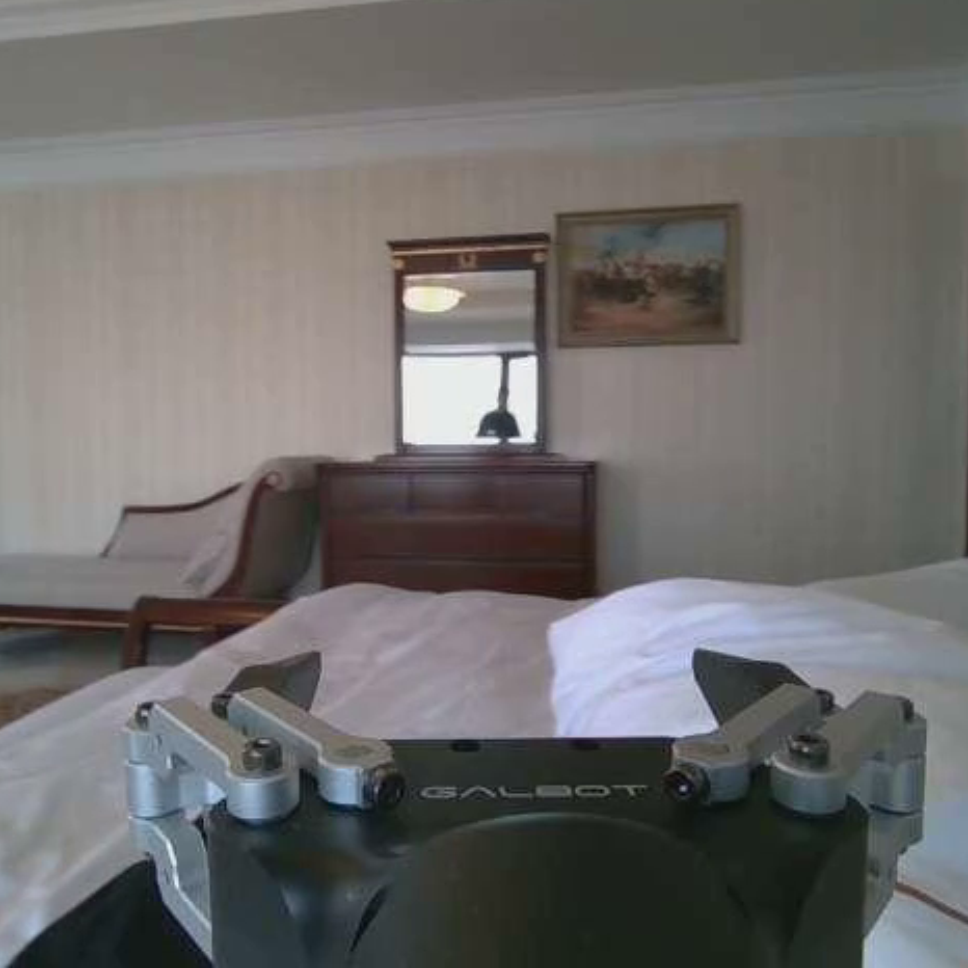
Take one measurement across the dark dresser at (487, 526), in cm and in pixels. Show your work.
Actual size ≈ 107.8 cm
Edge pixels: (323, 526), (593, 526)
Size in the image = 593 − 323 = 270 px
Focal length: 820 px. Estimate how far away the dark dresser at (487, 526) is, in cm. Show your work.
Distance from the camera = focal length × actual size ÷ size in the image = 820 × 107.8 ÷ 270 = 327.4 cm
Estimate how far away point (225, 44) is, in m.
2.990
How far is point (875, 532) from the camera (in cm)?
337.8
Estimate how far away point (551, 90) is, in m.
3.381
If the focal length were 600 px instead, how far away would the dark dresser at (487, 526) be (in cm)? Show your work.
Distance from the camera = focal length × actual size ÷ size in the image = 600 × 107.8 ÷ 270 = 239.6 cm
